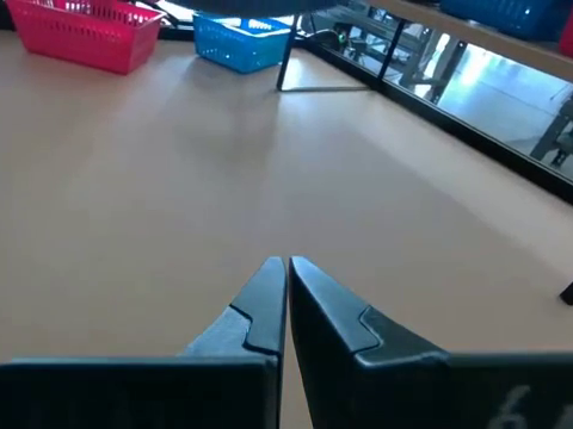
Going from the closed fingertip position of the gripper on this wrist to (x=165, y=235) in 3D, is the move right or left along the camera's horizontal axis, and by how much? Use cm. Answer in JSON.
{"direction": "left", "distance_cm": 8.4}

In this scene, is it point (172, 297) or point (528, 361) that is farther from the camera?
point (172, 297)

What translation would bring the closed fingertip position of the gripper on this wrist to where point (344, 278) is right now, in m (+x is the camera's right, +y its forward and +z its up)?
(0.035, 0.154, -0.024)

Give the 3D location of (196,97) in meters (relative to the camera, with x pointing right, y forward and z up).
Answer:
(-0.106, 0.447, 0.137)

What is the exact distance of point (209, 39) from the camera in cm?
53.1

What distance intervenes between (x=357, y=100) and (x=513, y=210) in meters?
0.261

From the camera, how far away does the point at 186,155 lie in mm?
339

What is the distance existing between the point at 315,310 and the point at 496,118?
3.899 metres

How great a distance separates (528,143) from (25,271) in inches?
147.58

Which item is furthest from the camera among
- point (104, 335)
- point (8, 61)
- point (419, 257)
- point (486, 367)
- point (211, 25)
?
point (211, 25)

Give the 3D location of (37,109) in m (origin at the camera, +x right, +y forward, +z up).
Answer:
(-0.231, 0.343, 0.098)

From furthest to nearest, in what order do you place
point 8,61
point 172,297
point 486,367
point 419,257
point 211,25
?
point 211,25
point 8,61
point 419,257
point 172,297
point 486,367

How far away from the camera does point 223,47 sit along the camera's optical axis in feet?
1.732

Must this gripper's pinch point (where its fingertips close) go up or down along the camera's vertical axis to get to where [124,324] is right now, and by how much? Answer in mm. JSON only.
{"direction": "down", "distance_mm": 38}

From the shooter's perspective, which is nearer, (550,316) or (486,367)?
(486,367)

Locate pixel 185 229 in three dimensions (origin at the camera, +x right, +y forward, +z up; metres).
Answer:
(-0.070, 0.264, -0.010)

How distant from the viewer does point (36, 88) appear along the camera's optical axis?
373mm

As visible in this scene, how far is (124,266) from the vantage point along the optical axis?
0.735 feet

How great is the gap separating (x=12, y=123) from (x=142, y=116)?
113mm

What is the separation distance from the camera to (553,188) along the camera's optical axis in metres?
0.470

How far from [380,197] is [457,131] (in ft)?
0.828

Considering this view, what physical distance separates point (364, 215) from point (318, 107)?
227 mm

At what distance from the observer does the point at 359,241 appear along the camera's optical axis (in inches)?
11.86

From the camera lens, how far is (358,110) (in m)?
0.536

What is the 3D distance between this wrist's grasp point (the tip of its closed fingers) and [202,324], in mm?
115

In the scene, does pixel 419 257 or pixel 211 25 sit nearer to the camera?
pixel 419 257

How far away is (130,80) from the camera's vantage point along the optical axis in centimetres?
44.0
